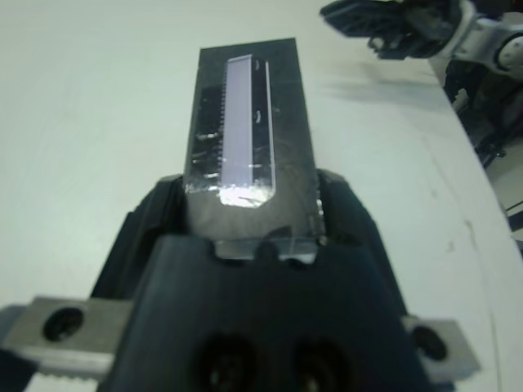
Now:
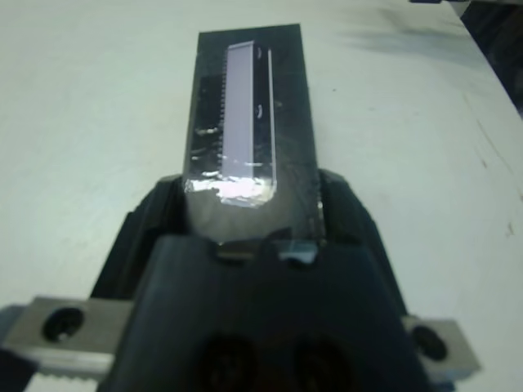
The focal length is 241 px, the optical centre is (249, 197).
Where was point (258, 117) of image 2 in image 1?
moved
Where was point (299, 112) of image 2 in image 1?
moved
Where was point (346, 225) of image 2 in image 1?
on the gripper
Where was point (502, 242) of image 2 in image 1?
[443, 257]
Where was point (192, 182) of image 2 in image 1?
moved
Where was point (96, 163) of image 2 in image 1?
[128, 181]
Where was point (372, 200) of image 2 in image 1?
hidden
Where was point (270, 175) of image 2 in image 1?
moved
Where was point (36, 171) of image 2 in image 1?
[83, 184]
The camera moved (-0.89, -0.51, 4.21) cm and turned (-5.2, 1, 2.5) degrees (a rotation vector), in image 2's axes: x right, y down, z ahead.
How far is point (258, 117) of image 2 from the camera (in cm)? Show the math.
Same point in image 1: it moved, so can't triangulate
Estimated depth ≈ 10.5 cm
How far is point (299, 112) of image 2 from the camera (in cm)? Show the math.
Same point in image 1: it moved, so can't triangulate
Estimated depth ≈ 10.4 cm
